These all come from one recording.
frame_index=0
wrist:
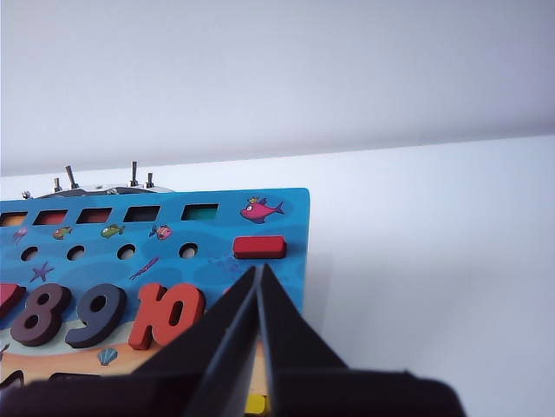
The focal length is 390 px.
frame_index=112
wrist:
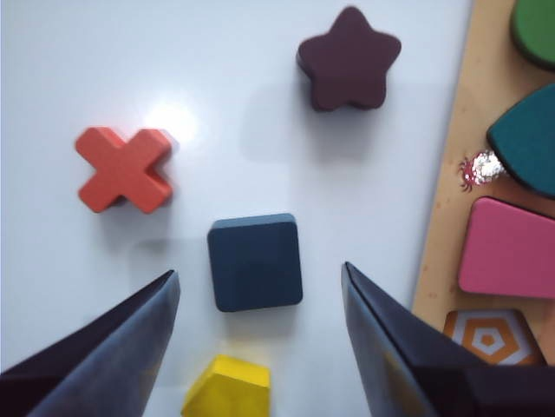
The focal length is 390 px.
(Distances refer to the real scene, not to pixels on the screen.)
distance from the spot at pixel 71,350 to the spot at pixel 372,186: 4 inches
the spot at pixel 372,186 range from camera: 6 inches
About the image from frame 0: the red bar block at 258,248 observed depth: 10 inches
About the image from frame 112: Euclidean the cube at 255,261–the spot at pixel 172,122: 2 inches
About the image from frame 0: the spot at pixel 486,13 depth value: 18 inches
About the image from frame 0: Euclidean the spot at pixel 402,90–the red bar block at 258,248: 15 inches
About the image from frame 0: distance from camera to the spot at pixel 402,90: 20 inches
